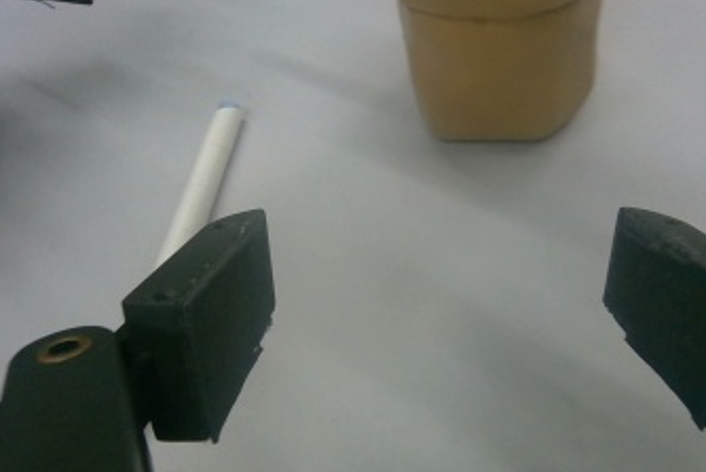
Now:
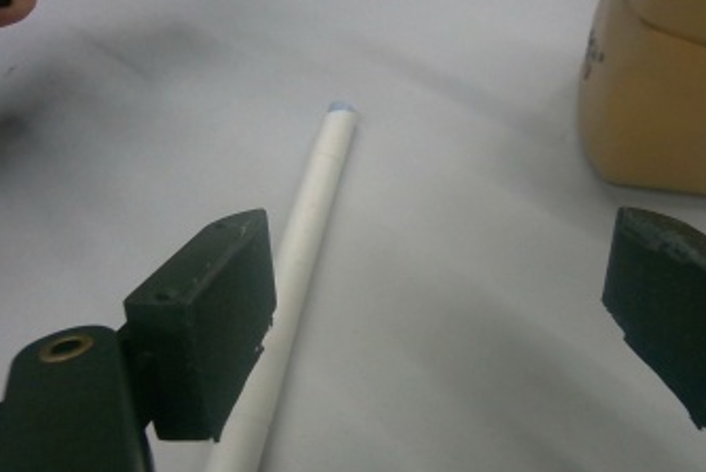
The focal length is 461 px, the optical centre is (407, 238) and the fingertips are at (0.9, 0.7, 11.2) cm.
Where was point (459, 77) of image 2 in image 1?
[328, 68]
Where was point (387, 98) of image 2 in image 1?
[269, 93]
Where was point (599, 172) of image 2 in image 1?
[434, 133]
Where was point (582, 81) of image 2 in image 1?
[407, 61]
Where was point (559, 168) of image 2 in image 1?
[405, 134]
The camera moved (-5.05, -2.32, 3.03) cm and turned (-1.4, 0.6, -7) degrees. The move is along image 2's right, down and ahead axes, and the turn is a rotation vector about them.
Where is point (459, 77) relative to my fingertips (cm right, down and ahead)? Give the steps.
Match in image 1: (328, 68)
Lens distortion: small
Corrected for the turn = (328, 68) rotated by (1.4, -0.6, 7) degrees = (345, 46)
Parallax in x = 345 - 459 = -114 px
Pixels from centre = 345 - 407 = -62 px
Depth = (focal length * move right - pixels from centre * move ahead) / parallax = (461 * (-5.05) - (-62) * 3.03) / (-114) = (-2328.05 - (-187.86)) / (-114) = -2140.19 / (-114) = 18.8 cm
Right of the camera = (x - centre x) * depth / focal length = (459 - 407) * 18.8 / 461 = 2.1 cm
Down from the camera = (y - centre y) * depth / focal length = (77 - 238) * 18.8 / 461 = -6.6 cm
From the fingertips = (right, down, depth) - fingertips = (2.1, -6.6, 18.8) - (0.9, 0.7, 11.2) = (1.2, -7.3, 7.6) cm
Between the fingers? no
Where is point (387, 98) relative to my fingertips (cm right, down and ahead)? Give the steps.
Match in image 1: (269, 93)
Lens distortion: small
Corrected for the turn = (269, 93) rotated by (1.4, -0.6, 7) degrees = (282, 64)
Parallax in x = 282 - 387 = -105 px
Pixels from centre = 282 - 407 = -125 px
Depth = (focal length * move right - pixels from centre * move ahead) / parallax = (461 * (-5.05) - (-125) * 3.03) / (-105) = (-2328.05 - (-378.75)) / (-105) = -1949.3 / (-105) = 18.6 cm
Right of the camera = (x - centre x) * depth / focal length = (387 - 407) * 18.6 / 461 = -0.8 cm
Down from the camera = (y - centre y) * depth / focal length = (98 - 238) * 18.6 / 461 = -5.6 cm
From the fingertips = (right, down, depth) - fingertips = (-0.8, -5.6, 18.6) - (0.9, 0.7, 11.2) = (-1.7, -6.3, 7.4) cm
Between the fingers? no
